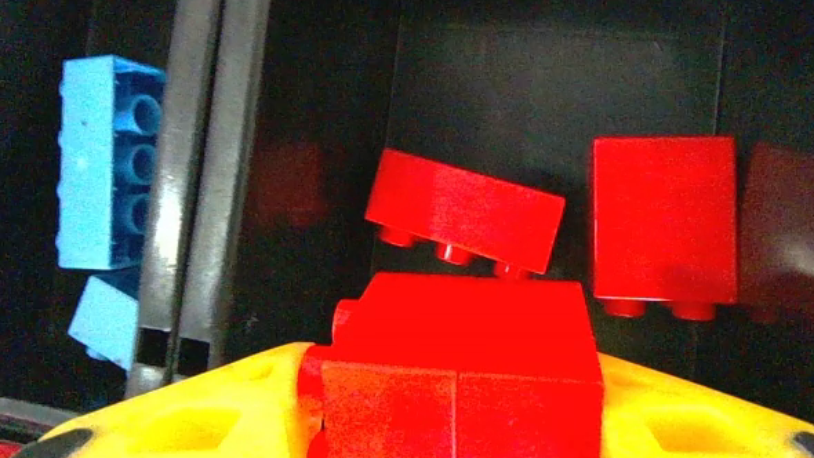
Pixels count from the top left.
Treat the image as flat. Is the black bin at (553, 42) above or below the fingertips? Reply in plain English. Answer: In the image, the black bin at (553, 42) is above the fingertips.
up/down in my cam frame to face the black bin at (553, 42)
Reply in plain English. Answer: Move the hand up.
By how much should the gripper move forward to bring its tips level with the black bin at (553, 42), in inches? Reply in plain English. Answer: 3.8 inches ahead.
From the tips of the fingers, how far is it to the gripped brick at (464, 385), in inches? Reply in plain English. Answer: Distance is 1.1 inches.
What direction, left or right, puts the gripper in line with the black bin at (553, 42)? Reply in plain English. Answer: right
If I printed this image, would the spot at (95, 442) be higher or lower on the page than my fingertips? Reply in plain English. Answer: The spot at (95, 442) is lower in the image.
